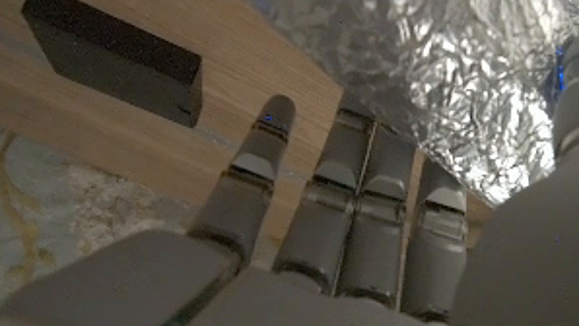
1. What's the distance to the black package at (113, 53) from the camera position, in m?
About 0.30 meters.
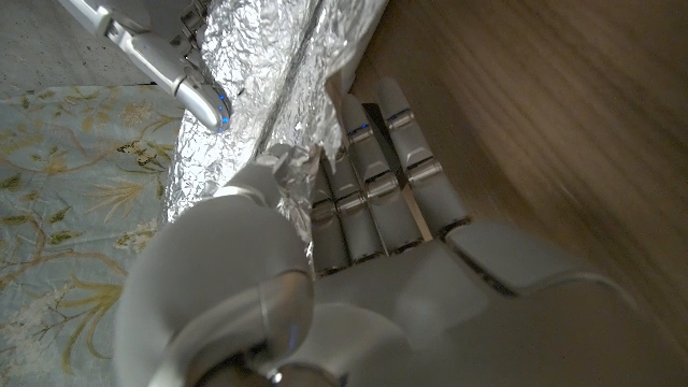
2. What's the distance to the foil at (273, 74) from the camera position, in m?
About 0.14 meters.
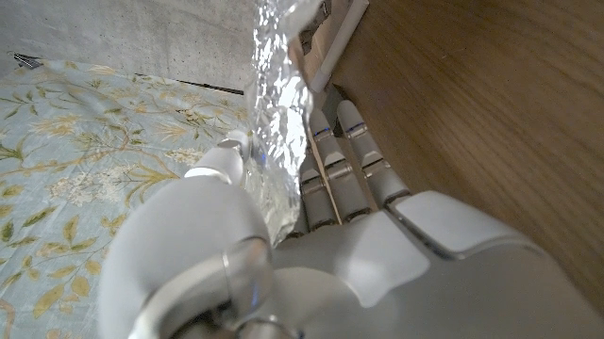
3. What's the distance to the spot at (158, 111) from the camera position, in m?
About 0.73 meters.
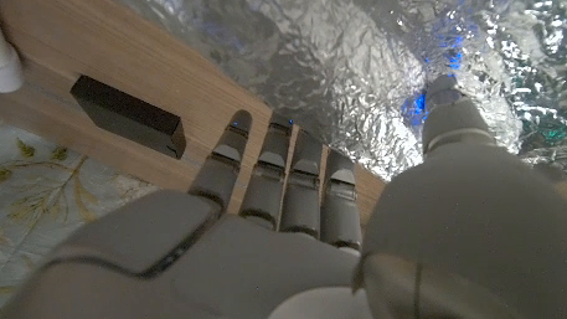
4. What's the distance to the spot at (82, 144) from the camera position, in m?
About 0.53 meters.
